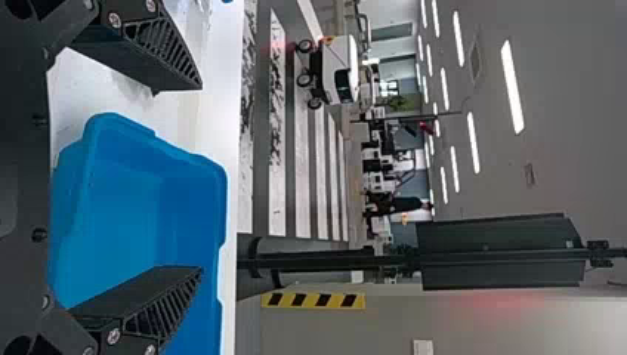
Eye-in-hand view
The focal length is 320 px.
The z-distance from the camera to the spot at 231,265 is 2 ft.
Relative to the camera, the spot at 364,264 sits at a depth of 5 ft.
Seen from the camera, the spot at 280,61 lies at a depth of 11 ft.
The segment joining the spot at 280,61 and the spot at 231,265 has a length of 10 ft.
A straight line from the spot at 123,264 to the spot at 361,126 would be 24 ft long.
Between the spot at 528,246 and the spot at 123,264, the one that lies farther from the camera is the spot at 528,246.
The scene depth at the spot at 361,126 is 24 ft.
The spot at 533,198 has a depth from the camera of 13 ft.
